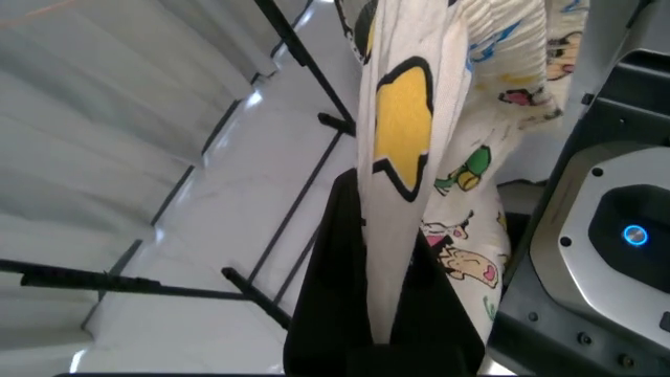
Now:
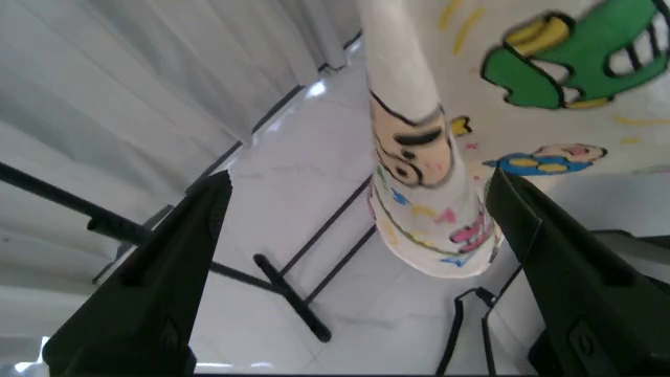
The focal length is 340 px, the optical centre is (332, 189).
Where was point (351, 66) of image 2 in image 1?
[281, 70]
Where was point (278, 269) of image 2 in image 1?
[246, 277]
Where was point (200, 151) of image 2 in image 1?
[155, 182]
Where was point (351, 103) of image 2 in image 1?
[287, 106]
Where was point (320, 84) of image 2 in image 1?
[256, 94]
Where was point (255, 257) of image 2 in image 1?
[223, 270]
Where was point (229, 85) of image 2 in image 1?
[167, 114]
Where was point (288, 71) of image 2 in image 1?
[222, 89]
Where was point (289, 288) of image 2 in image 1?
[258, 293]
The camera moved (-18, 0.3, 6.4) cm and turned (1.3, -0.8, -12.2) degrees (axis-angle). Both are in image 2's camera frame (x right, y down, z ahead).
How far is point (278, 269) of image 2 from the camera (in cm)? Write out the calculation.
In image 1: (246, 277)
Lens distortion: small
With the camera's turn undone = (246, 277) rotated by (-1.3, 0.8, 12.2) degrees = (233, 265)
Shift in x = 233 - 278 = -45 px
Pixels from centre = 233 - 332 = -99 px
Depth = (focal length × move right - pixels from centre × move ahead) / shift = (340 × (-18) - (-99) × 6.4) / (-45) = (-6120 - (-633.6)) / (-45) = -5486.4 / (-45) = 121.9 cm
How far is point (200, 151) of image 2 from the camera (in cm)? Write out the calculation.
In image 1: (155, 182)
Lens distortion: small
With the camera's turn undone = (155, 182) rotated by (-1.3, 0.8, 12.2) degrees = (166, 153)
Shift in x = 166 - 200 = -34 px
Pixels from centre = 166 - 332 = -166 px
Depth = (focal length × move right - pixels from centre × move ahead) / shift = (340 × (-18) - (-166) × 6.4) / (-34) = (-6120 - (-1062.4)) / (-34) = -5057.6 / (-34) = 148.8 cm
